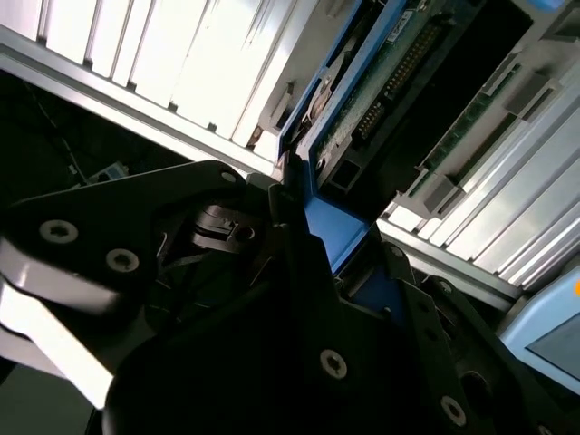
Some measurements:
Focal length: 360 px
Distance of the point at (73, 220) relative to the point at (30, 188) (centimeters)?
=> Measured in 3D, the distance from the point at (30, 188) to the point at (73, 220) is 147.5 cm.
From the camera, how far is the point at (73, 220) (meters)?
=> In this image, the depth of the point at (73, 220) is roughly 0.071 m.
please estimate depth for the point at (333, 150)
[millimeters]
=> The z-distance from the camera to the point at (333, 150) is 132 mm.
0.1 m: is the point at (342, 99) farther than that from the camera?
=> Yes.
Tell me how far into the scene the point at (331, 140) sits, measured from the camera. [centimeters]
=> The distance from the camera to the point at (331, 140) is 14.2 cm.
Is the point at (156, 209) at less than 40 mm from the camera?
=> No.
